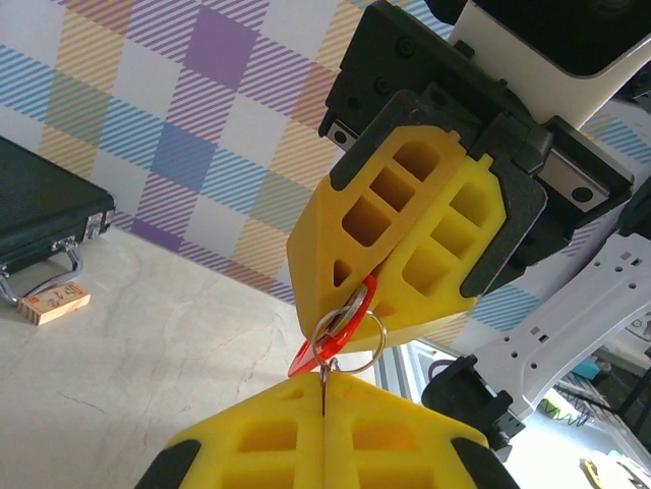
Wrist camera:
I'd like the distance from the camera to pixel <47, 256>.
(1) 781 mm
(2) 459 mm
2
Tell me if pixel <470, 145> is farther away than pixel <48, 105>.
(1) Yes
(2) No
2
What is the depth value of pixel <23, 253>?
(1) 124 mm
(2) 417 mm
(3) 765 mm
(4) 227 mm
2
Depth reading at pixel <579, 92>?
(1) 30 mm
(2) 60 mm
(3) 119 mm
3
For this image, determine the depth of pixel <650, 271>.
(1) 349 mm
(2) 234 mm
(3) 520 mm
1
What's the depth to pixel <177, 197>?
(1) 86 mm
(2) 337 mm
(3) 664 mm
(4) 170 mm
3
